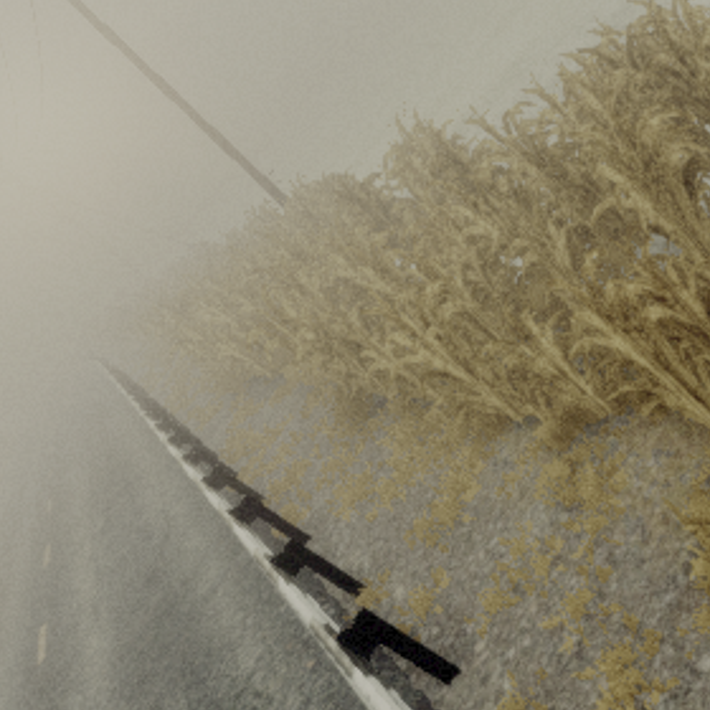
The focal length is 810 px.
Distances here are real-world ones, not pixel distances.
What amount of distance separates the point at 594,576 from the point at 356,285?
714cm

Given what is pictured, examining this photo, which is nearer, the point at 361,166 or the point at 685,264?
the point at 685,264

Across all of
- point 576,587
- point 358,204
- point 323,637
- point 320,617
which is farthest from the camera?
point 358,204

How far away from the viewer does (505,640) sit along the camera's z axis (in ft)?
19.9

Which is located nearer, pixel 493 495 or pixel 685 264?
pixel 685 264

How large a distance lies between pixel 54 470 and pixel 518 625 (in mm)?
28946

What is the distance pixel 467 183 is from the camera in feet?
36.7

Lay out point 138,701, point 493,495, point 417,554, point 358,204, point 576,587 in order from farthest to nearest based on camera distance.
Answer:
point 358,204, point 138,701, point 417,554, point 493,495, point 576,587

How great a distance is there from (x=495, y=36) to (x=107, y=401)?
68.2ft

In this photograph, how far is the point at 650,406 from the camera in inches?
213

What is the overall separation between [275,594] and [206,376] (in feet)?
43.5

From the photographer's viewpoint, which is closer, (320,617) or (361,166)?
(320,617)

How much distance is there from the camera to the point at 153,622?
12.1 metres

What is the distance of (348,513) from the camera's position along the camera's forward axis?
9.63 metres

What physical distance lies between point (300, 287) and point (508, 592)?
738 cm

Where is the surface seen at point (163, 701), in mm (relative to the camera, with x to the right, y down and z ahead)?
(-1922, 3646, 10010)

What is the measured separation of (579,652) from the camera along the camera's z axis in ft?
17.6

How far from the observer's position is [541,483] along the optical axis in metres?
6.24

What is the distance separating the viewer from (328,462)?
10.9 meters

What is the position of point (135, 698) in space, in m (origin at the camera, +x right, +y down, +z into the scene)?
(-2.37, 3.86, 10.74)
